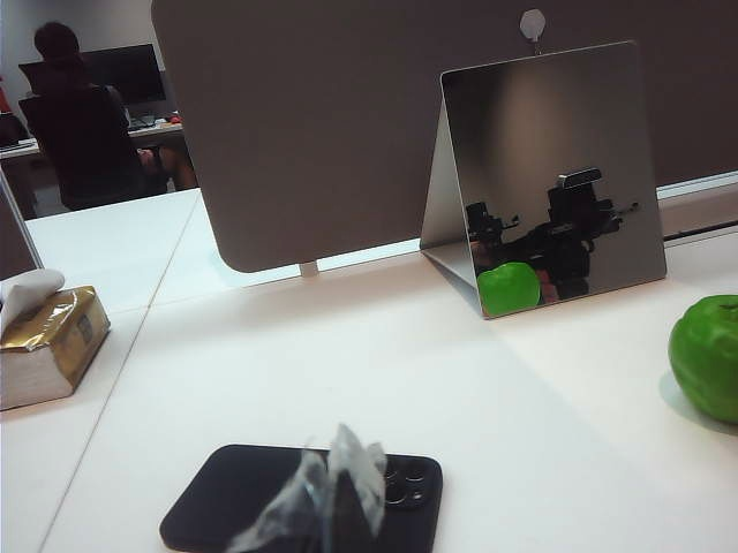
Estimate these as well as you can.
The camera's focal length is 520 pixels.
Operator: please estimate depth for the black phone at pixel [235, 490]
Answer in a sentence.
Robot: The distance between the lens and the black phone at pixel [235, 490] is 33.1 centimetres.
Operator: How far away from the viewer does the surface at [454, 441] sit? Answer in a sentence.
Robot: In this image, the depth of the surface at [454, 441] is roughly 35.6 centimetres.
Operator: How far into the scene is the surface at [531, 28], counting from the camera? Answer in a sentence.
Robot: The surface at [531, 28] is at a depth of 61.4 centimetres.
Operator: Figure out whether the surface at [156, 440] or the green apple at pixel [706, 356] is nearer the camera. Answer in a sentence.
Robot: Looking at the green apple at pixel [706, 356] and the surface at [156, 440], the camera sits closer to the green apple at pixel [706, 356].
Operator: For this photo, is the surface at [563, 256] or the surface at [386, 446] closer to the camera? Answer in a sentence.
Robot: Comparing how far the surface at [563, 256] and the surface at [386, 446] are from the camera, the nearer is the surface at [386, 446].
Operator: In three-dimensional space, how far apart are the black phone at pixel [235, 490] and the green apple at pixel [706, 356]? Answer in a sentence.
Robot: The black phone at pixel [235, 490] and the green apple at pixel [706, 356] are 29.9 centimetres apart.
